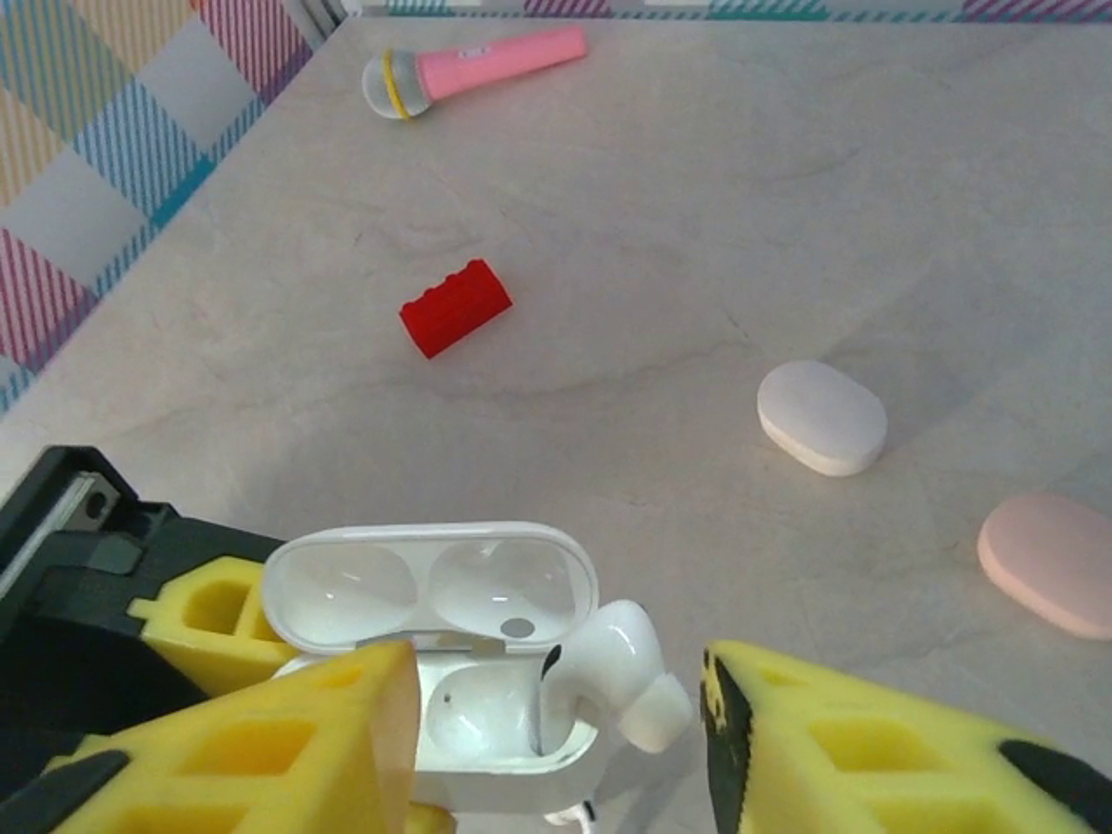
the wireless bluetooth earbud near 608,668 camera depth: 10.2 centimeters
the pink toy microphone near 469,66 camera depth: 52.8 centimeters
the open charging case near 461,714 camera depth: 11.2 centimeters
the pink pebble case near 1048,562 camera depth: 24.9 centimeters
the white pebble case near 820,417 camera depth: 30.3 centimeters
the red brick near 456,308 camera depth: 41.5 centimeters
